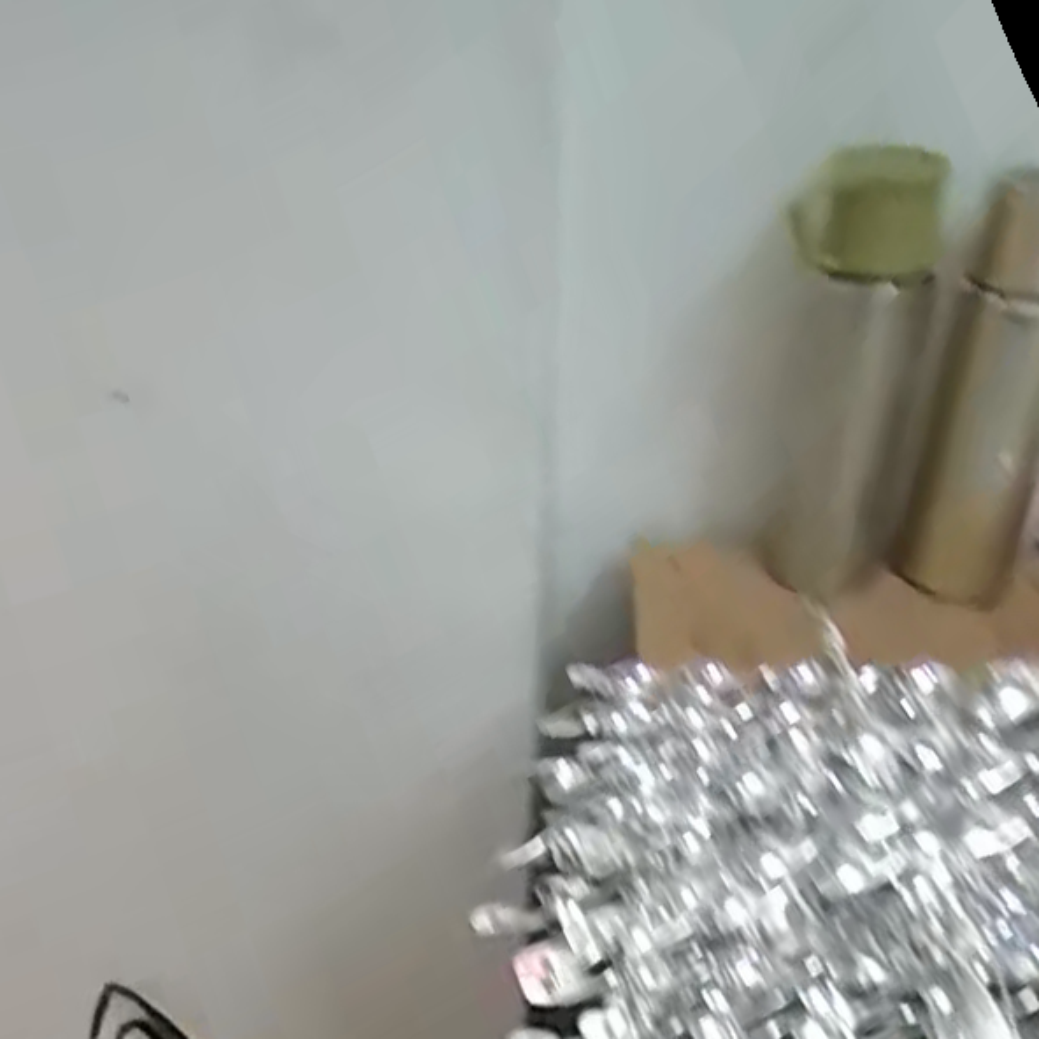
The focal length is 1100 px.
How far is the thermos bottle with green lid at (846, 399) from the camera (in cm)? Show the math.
Edge pixels: (873, 145), (826, 601)
Real size ≈ 26.1 cm
Apparent size = √((873 − 826)² + (601 − 145)²) = 458 px
Distance = focal length × real size / apparent size = 1100 × 26.1 / 458 = 62.7 cm
